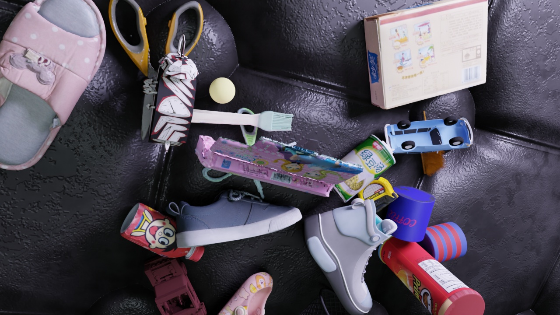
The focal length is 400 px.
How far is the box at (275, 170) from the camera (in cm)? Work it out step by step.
Edges: (199, 136), (354, 174)
Actual span across the view: about 24.9 cm
Span in pixels = sqrt((354 - 199)^2 + (174 - 136)^2) = 160 px
Distance from the camera = focal length * actual span / span in pixels = 400 * 24.9 / 160 = 62.2 cm
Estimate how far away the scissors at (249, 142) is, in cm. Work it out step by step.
Edges: (291, 114), (261, 198)
Actual span across the view: about 15.4 cm
Span in pixels = sqrt((291 - 261)^2 + (198 - 114)^2) = 89 px
Distance from the camera = focal length * actual span / span in pixels = 400 * 15.4 / 89 = 69.2 cm
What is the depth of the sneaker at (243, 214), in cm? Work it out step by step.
Edges: (175, 235), (300, 212)
Actual span across the view: about 21.6 cm
Span in pixels = sqrt((300 - 175)^2 + (235 - 212)^2) = 127 px
Distance from the camera = focal length * actual span / span in pixels = 400 * 21.6 / 127 = 68.0 cm
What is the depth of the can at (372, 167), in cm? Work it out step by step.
Edges: (334, 189), (387, 145)
Actual span across the view: about 12.5 cm
Span in pixels = sqrt((387 - 334)^2 + (189 - 145)^2) = 69 px
Distance from the camera = focal length * actual span / span in pixels = 400 * 12.5 / 69 = 72.5 cm
